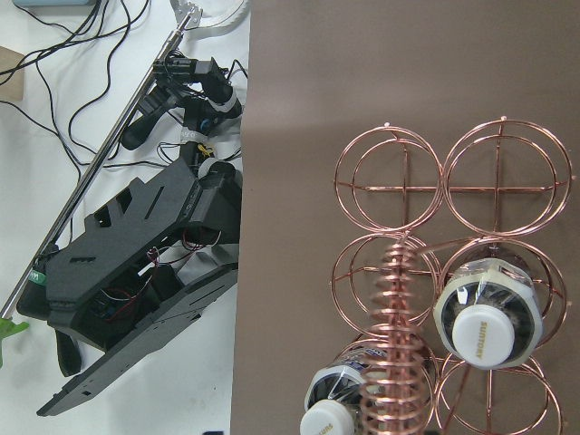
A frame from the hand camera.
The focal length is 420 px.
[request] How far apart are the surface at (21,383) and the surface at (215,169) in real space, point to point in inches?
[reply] Close to 23.9 inches.
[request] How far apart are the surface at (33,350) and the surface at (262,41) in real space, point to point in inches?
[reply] Close to 28.3 inches.
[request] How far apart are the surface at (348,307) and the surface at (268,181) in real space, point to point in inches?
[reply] Close to 6.9 inches.
